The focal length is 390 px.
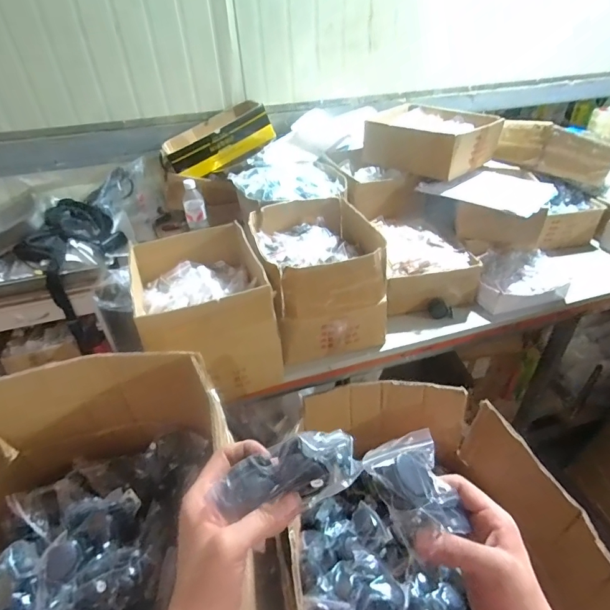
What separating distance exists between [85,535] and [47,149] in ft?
4.284

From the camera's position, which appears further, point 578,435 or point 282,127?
point 282,127

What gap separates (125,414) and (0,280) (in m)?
0.912

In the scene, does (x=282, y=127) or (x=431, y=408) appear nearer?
(x=431, y=408)

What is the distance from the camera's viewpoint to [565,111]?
2255 mm

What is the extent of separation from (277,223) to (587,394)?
1355 mm

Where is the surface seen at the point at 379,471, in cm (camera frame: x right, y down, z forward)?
(6.6, 14.7, 34.6)

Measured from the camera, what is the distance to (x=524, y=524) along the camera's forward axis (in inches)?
27.79

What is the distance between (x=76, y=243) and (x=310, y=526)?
1089 mm

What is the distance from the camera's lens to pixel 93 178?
1420 mm

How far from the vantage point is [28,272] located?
4.074ft

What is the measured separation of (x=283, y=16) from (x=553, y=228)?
113.5 centimetres

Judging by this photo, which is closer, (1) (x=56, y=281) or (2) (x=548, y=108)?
(1) (x=56, y=281)

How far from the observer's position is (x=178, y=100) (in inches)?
53.80

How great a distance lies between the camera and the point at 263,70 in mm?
1403

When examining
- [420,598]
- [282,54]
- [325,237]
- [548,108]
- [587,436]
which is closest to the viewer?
[420,598]

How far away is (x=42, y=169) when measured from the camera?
1.368 metres

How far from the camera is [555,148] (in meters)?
1.186

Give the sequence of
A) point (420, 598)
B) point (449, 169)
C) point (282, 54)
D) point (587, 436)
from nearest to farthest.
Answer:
point (420, 598)
point (449, 169)
point (587, 436)
point (282, 54)

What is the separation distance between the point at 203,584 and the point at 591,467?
138.7 centimetres

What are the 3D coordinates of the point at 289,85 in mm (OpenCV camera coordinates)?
(-59, -815, 1459)

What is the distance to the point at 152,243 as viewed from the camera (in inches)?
38.47

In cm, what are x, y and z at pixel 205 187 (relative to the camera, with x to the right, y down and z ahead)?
(-31.2, -36.6, 122.8)
